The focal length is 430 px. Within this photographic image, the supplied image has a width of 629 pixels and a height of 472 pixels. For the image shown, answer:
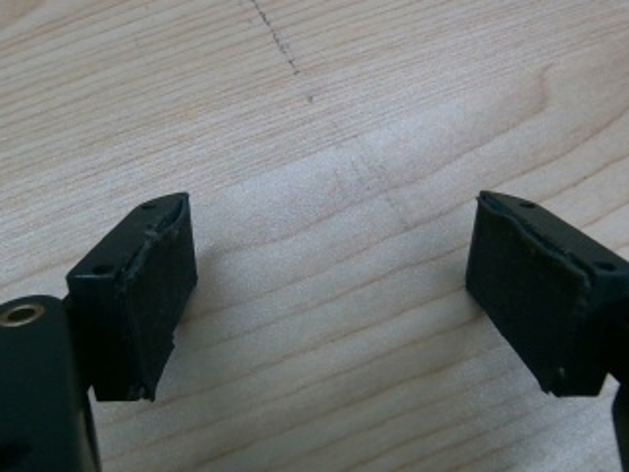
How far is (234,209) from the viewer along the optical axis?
11.0cm

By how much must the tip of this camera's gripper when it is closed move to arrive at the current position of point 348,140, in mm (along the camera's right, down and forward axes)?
(7, -22, 11)

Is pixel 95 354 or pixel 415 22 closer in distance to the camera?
pixel 95 354

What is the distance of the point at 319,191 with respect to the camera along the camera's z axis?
0.112m

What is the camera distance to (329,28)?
0.442ft

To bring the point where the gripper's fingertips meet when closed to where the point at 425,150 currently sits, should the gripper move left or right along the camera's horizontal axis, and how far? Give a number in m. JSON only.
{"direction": "right", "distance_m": 0.028}

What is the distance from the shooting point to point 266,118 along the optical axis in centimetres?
12.0

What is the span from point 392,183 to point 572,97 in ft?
0.209

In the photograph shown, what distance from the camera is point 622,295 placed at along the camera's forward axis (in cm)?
6.6

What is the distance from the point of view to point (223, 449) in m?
0.089

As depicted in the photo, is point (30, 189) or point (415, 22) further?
point (415, 22)

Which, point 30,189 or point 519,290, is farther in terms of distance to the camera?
point 30,189

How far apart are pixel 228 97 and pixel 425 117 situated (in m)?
0.057

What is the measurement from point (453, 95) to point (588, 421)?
0.296ft

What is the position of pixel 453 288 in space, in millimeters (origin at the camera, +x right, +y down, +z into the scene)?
(33, 13, 104)

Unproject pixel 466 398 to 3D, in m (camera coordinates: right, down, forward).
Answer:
(0.034, 0.036, 0.094)

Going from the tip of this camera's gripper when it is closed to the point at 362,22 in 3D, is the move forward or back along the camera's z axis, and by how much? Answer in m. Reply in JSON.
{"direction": "forward", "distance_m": 0.028}

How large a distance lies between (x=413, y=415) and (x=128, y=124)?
10.5 cm

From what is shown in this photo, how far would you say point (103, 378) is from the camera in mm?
69

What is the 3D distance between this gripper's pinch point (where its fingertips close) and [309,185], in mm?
11

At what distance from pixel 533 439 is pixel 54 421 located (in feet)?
0.300

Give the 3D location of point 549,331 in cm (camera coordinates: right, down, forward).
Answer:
(4.0, 1.6, 7.4)

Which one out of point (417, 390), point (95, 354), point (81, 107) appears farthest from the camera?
point (81, 107)

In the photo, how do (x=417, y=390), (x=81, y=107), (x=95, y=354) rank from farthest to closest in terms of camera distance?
1. (x=81, y=107)
2. (x=417, y=390)
3. (x=95, y=354)

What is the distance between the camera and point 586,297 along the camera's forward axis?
0.067 m

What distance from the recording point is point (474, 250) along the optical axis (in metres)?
0.095

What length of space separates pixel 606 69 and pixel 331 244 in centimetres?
10.4
